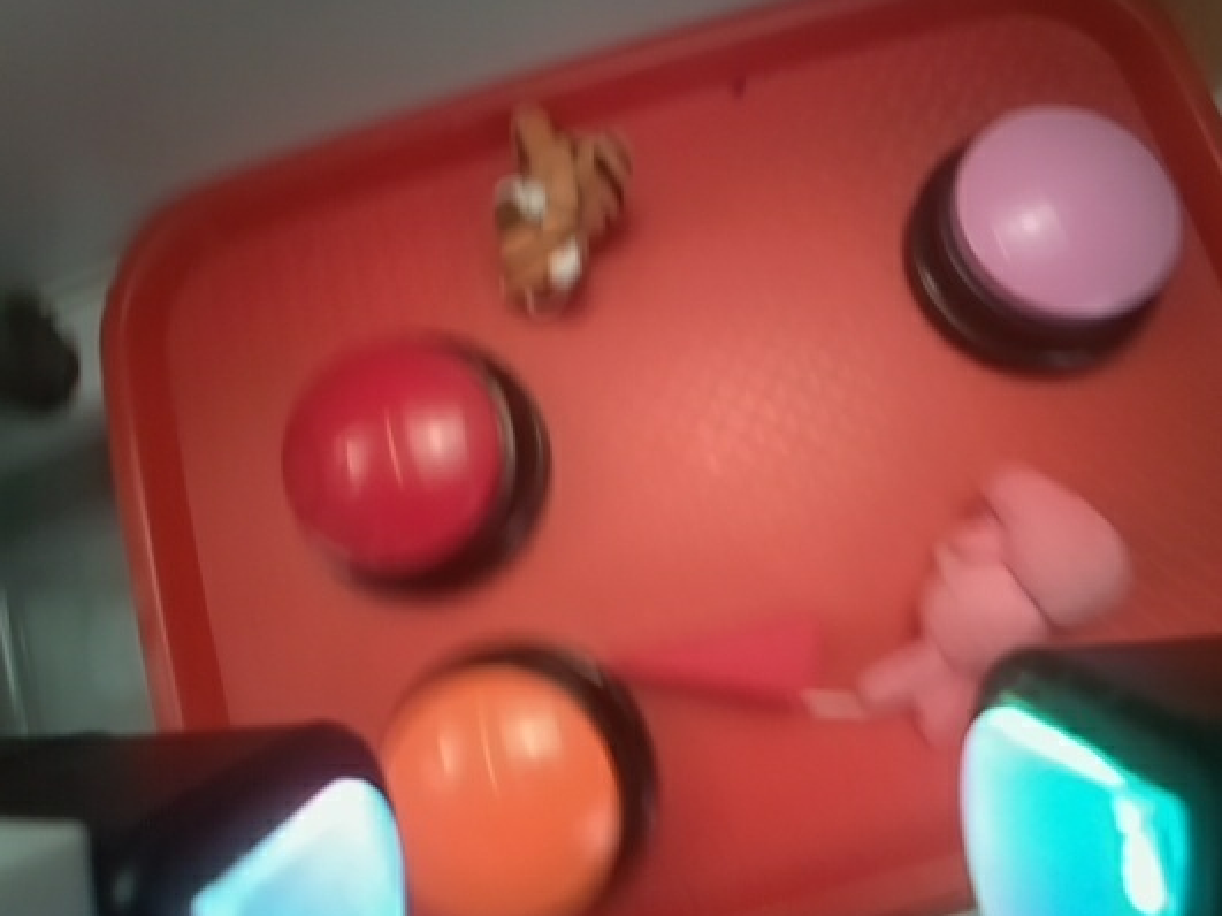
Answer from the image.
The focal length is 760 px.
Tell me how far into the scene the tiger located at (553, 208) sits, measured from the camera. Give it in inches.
It's about 9.3 in away.
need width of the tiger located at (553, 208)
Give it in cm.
Maybe 3.8 cm.
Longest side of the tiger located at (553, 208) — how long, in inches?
Best guess, 2.3 in.
